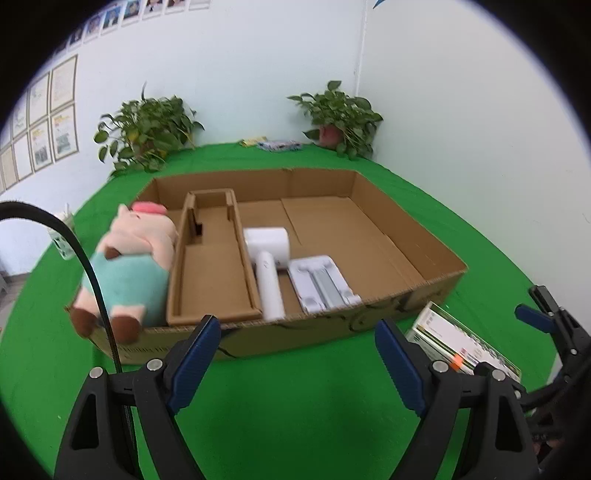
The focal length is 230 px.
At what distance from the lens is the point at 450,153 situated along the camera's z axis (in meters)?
0.553

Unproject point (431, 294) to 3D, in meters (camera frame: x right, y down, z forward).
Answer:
(0.158, 0.047, 0.226)

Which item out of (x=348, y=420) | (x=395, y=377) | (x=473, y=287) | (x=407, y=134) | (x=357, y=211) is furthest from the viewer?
(x=407, y=134)

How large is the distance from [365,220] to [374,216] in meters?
0.020

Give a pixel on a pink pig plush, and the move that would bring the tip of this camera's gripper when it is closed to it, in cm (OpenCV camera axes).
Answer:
(129, 259), offset (-14.8, -3.0, 3.4)

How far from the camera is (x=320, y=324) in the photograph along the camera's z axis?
189 millimetres

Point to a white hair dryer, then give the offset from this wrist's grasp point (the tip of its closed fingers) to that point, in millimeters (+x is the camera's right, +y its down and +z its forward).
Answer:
[268, 259], offset (-30, -29, 129)

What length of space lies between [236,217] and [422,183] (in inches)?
28.08

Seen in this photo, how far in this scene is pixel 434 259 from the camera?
28.2cm

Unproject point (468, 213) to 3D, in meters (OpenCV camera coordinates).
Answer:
(0.532, -0.124, 0.539)

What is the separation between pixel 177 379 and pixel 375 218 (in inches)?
16.58

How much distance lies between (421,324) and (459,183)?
1.942 feet

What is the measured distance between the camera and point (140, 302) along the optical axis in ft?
0.498

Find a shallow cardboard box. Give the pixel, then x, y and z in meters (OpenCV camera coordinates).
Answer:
(436, 244), at (0.200, -0.014, 0.277)

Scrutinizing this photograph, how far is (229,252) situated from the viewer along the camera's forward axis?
0.250m

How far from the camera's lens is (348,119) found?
84.1cm

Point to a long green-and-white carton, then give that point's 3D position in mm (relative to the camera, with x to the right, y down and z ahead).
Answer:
(462, 343), at (184, 99, 185)

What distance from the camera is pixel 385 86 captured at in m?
0.735

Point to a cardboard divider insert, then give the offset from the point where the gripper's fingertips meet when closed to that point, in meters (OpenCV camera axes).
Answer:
(212,266), offset (-0.086, -0.021, 0.098)

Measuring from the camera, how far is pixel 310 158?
0.827 m

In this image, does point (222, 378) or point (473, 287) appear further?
point (473, 287)

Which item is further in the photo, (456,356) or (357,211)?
(357,211)

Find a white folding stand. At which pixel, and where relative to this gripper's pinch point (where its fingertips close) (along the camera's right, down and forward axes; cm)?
(321,283), offset (3.2, 0.0, 13.6)
